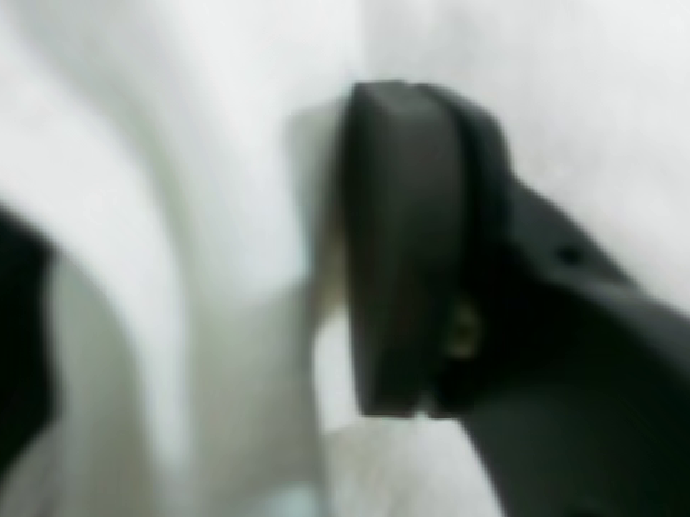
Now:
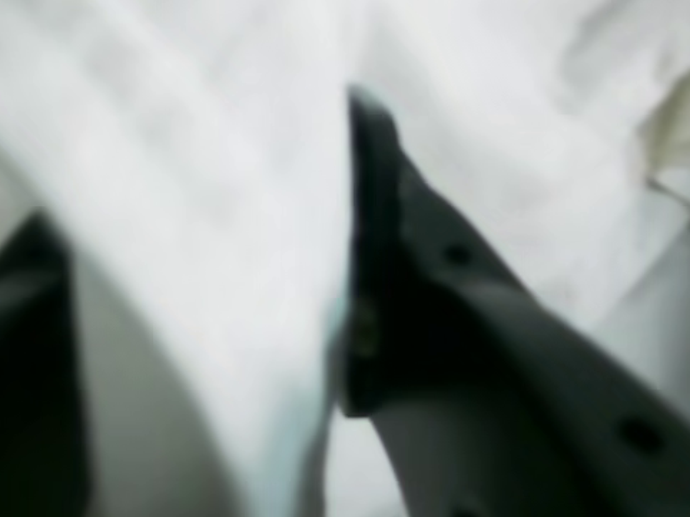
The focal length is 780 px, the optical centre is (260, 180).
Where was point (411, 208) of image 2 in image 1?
on the gripper
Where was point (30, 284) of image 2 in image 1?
on the gripper
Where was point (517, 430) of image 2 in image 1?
on the gripper
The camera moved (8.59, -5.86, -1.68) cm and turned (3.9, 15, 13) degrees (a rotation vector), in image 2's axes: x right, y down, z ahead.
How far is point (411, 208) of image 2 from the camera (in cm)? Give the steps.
In image 1: it moves with the camera, so can't triangulate
Depth by eye ≈ 9.6 cm
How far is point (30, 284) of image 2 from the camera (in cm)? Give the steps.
In image 1: it moves with the camera, so can't triangulate
Depth by eye ≈ 8.4 cm
